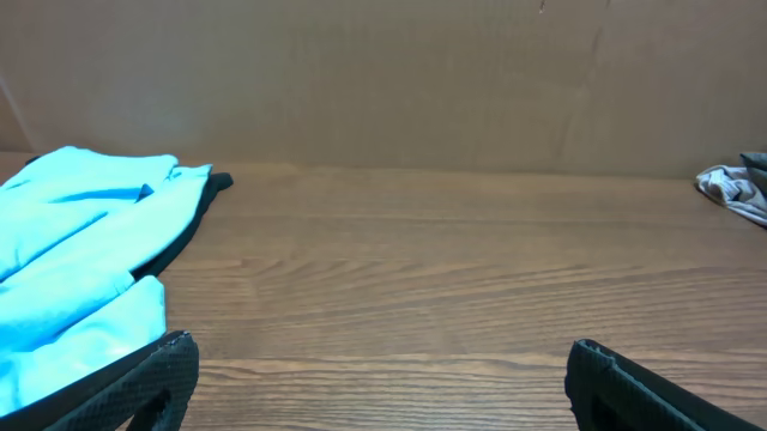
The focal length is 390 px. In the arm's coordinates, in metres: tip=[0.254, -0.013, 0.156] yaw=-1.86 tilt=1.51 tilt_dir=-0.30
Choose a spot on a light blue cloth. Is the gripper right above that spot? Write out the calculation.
Light blue cloth: at (100, 208)
Where the gripper would land: below the image
Error right in the image ≈ -0.279 m
Error up in the image ≈ 0.281 m
Image right, in the arm's axes = (cos(yaw), sin(yaw)) = (cos(-1.86), sin(-1.86)) = (-0.285, -0.958)
Image up, in the arm's axes = (-sin(yaw), cos(yaw)) = (0.958, -0.285)
Move = error right × image right + error up × image up = -0.279 × (-0.285, -0.958) + 0.281 × (0.958, -0.285) = (0.349, 0.187) m
New position = tip + move = (0.254, -0.013) + (0.349, 0.187) = (0.603, 0.174) m
Length of the move = √(0.349² + 0.187²) = 0.396 m
Lined up (within 0.02 m)? 0.396 ≥ 0.02, so no
